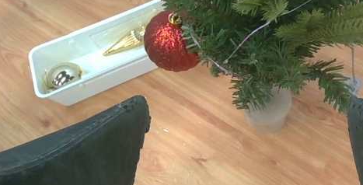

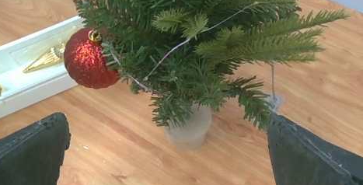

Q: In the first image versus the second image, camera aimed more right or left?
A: left
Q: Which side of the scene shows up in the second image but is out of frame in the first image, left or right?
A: right
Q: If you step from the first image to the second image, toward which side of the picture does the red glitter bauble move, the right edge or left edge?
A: left edge
